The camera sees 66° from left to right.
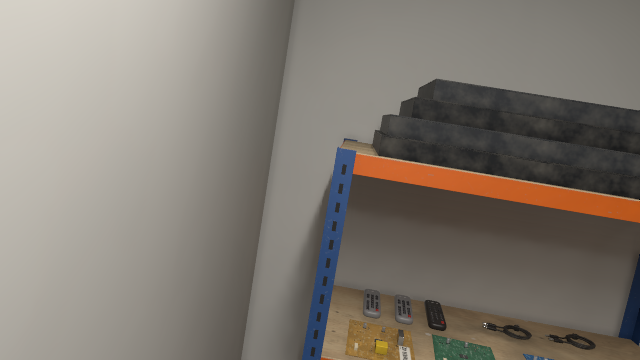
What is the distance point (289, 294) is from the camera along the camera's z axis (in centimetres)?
149.2

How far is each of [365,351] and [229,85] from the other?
0.624m

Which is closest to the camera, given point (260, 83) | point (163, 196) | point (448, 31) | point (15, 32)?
point (15, 32)

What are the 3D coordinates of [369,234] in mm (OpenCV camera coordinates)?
(144, 159, 1450)

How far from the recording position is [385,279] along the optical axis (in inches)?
57.59

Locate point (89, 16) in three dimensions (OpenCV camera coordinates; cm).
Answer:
(-19.0, -13.4, 40.9)

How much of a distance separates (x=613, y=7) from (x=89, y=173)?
1393 millimetres

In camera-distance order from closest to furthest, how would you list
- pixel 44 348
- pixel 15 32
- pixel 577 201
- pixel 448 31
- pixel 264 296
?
pixel 15 32 < pixel 44 348 < pixel 577 201 < pixel 448 31 < pixel 264 296

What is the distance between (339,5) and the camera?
4.515 feet

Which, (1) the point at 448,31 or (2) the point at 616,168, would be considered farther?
(1) the point at 448,31

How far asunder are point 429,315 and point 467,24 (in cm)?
78.8

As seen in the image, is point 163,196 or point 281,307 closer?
point 163,196

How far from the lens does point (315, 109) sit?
141.7cm

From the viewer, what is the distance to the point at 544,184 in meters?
0.944

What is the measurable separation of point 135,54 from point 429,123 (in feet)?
2.031

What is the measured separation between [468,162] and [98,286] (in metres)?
0.704

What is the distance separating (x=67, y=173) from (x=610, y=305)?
1492 mm

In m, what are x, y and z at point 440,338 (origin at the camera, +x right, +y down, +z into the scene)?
(0.290, 0.382, 1.197)

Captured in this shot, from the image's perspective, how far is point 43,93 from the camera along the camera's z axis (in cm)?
36.7

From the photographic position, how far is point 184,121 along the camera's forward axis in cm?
67.4

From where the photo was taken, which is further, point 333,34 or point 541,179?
point 333,34

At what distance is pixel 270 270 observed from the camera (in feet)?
4.879

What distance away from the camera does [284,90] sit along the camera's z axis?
1417mm
